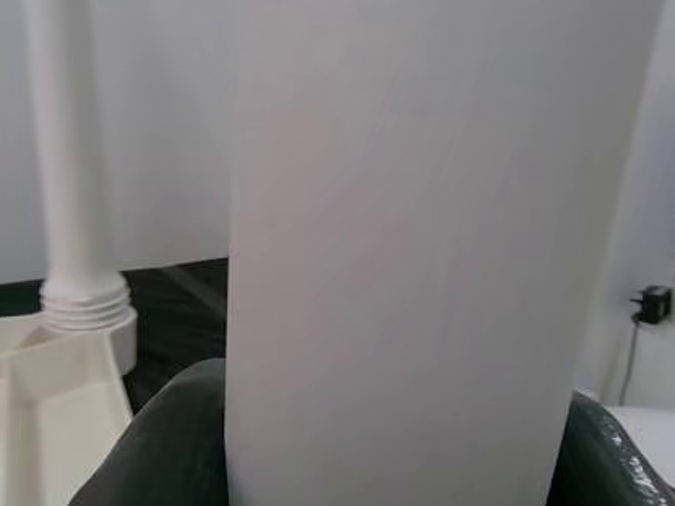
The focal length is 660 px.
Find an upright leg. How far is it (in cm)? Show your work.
Position in the image: (435, 305)
Opposite edges: (229, 328), (581, 340)
Size in pixels = sqrt((581 - 229)**2 + (340 - 328)**2) = 352 px
Physical size ~ 3.2 cm
Depth = focal length * physical size / size in pixels = 660 * 3.2 / 352 = 6.0 cm
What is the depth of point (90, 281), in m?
0.407
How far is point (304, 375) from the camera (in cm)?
5.7
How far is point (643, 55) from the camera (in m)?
0.055
